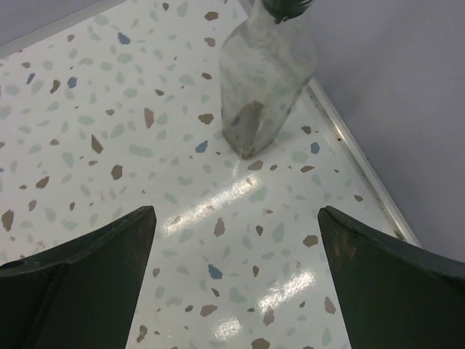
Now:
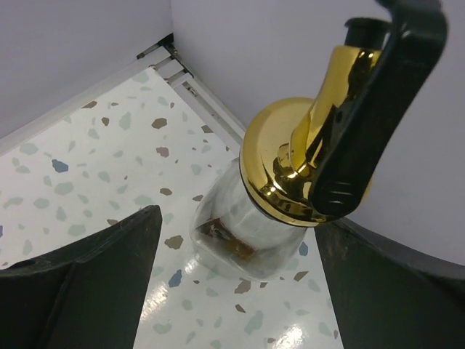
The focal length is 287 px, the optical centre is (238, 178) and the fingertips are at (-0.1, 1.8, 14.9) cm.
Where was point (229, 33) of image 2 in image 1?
out of view
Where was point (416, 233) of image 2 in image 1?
[419, 146]
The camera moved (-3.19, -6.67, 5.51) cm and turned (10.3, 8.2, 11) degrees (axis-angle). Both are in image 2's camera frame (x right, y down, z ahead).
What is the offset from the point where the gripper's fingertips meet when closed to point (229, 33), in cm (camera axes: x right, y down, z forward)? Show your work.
Match in image 1: out of view, so can't triangulate
Estimated depth ≈ 31.9 cm
Right of the camera ≈ -0.9 cm
Down from the camera ≈ -16.4 cm
Offset = (right, down, depth) - fingertips = (-0.9, -16.4, 31.9) - (-0.1, 1.8, 14.9) = (-0.8, -18.2, 17.0) cm
Between the fingers? no
